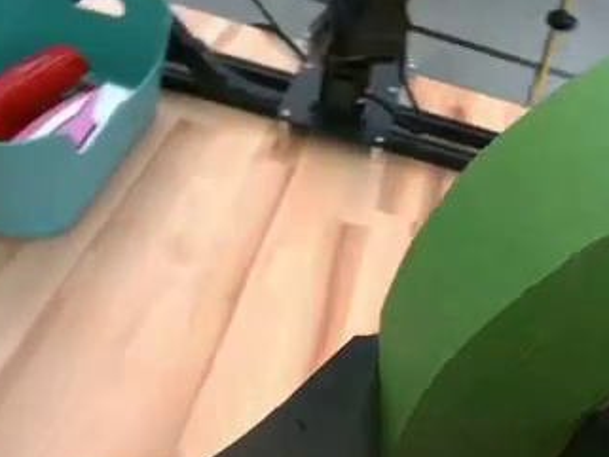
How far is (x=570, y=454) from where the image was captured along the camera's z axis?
7.3 centimetres

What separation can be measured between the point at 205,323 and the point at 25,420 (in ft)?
0.465

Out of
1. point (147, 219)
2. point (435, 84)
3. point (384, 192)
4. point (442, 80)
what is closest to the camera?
point (147, 219)

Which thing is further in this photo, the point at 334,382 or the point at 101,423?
the point at 101,423

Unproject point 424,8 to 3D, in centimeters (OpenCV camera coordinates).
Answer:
(57.6, -105.5, 291.8)

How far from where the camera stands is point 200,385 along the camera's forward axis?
1.567 ft

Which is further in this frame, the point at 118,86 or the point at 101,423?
the point at 118,86

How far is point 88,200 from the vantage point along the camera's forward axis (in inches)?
22.60

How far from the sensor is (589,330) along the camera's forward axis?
6.4 centimetres

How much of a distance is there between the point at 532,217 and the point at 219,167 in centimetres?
60.0

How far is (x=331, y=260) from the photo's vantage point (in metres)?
0.582

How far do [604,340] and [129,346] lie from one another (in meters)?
0.468

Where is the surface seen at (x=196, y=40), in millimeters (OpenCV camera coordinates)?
(-114, -204, 697)

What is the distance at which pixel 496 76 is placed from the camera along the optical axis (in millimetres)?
2575

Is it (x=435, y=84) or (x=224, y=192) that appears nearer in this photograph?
(x=224, y=192)

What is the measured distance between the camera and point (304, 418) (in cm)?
7.0

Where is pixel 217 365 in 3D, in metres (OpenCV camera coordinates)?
(-0.066, 0.107, 0.491)

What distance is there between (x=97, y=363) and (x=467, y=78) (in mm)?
2340

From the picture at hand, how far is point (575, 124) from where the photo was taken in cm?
6.9

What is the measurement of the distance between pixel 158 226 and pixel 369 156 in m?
0.249

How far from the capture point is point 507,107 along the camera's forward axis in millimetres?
817

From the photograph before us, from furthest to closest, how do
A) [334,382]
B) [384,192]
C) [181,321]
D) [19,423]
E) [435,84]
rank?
[435,84] → [384,192] → [181,321] → [19,423] → [334,382]

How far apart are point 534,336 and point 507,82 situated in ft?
8.917
